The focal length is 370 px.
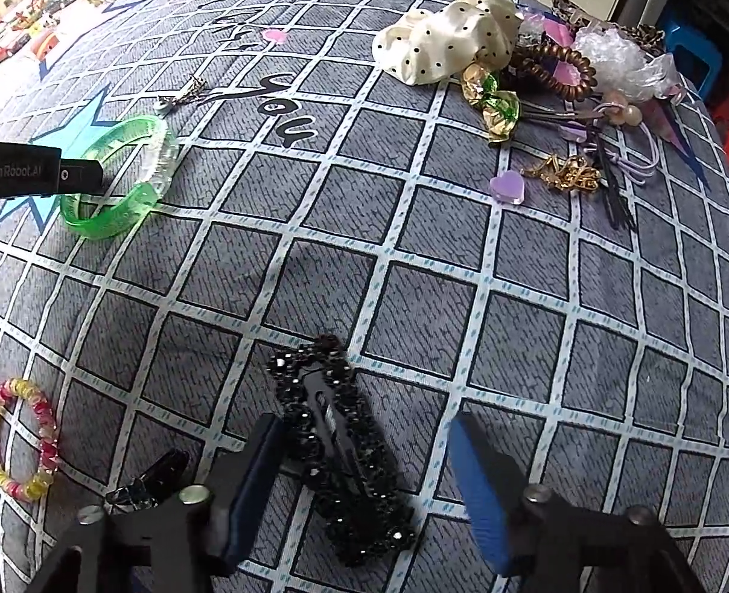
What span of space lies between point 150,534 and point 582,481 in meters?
0.14

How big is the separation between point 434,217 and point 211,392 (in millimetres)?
114

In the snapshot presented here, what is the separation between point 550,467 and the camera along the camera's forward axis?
0.12 meters

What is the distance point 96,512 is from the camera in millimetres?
59

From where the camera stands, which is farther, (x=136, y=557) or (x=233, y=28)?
(x=233, y=28)

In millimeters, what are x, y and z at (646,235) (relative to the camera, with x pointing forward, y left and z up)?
(154, -150, 36)

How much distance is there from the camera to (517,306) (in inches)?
5.41

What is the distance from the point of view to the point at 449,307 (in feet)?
0.45

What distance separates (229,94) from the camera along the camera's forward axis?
18.6 centimetres

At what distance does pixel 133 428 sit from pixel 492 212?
0.580 ft

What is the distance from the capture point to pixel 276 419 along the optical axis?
107mm

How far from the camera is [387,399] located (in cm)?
12.6

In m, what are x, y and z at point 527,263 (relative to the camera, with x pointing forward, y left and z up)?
(0.146, -0.069, 0.015)

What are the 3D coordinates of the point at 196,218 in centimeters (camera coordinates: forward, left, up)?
(15.4, 7.6, 3.6)

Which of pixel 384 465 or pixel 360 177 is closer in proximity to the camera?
pixel 384 465

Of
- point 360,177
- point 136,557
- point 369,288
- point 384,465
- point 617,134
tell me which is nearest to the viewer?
point 136,557

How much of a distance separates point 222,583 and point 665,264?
25.3cm

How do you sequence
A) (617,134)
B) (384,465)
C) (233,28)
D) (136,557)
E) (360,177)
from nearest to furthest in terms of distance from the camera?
(136,557), (384,465), (360,177), (617,134), (233,28)

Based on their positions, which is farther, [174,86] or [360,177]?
[174,86]

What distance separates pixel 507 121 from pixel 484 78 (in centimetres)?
2.8

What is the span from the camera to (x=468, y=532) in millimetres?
108

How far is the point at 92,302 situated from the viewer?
0.14 meters

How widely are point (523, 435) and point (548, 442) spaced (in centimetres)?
1.1
